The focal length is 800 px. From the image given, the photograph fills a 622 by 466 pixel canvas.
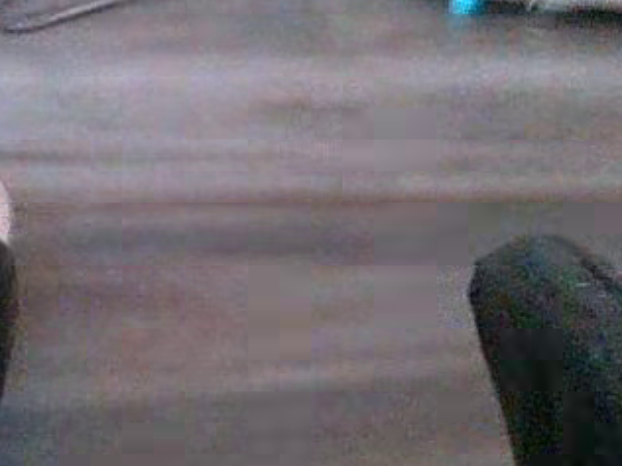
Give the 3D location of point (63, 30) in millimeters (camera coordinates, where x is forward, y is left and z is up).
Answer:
(330, 106, 88)

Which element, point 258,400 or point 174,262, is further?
point 174,262

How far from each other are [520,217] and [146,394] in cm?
12.3

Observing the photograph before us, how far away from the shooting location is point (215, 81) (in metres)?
0.298

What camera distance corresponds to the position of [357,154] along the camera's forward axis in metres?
0.256

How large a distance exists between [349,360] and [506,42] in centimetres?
22.4

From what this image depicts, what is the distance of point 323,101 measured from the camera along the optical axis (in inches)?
11.40

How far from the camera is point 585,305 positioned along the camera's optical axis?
0.081 metres

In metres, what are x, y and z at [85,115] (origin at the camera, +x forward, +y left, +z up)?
(0.260, 0.076, 0.040)

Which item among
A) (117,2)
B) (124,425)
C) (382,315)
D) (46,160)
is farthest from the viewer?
(117,2)

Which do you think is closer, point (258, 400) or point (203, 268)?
point (258, 400)

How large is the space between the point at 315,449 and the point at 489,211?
10.7cm

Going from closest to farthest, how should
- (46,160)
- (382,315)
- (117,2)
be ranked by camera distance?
1. (382,315)
2. (46,160)
3. (117,2)

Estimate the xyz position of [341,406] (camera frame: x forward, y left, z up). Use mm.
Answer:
(157, -5, -33)

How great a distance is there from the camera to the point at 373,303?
0.613 feet

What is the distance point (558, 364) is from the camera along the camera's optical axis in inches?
3.20

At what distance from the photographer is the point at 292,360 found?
167 mm

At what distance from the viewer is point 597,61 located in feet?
1.126

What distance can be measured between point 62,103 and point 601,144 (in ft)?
0.594

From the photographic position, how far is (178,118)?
0.265m

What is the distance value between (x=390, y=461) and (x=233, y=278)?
6.3 centimetres

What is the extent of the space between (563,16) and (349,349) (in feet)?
0.851

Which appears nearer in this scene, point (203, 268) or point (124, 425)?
point (124, 425)
